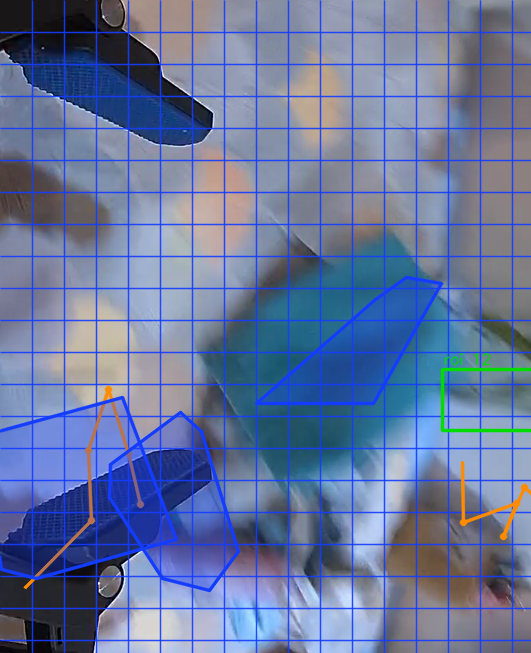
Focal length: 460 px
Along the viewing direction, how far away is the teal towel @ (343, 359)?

8.8 inches.

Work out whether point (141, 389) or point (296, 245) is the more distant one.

Point (296, 245).

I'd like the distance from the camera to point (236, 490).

8.8 inches.

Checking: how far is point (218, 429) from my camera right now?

9.2 inches.

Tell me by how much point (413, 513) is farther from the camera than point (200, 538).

9.3 inches.

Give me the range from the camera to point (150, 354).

8.5 inches.

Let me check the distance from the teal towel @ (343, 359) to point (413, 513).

13.0 inches.

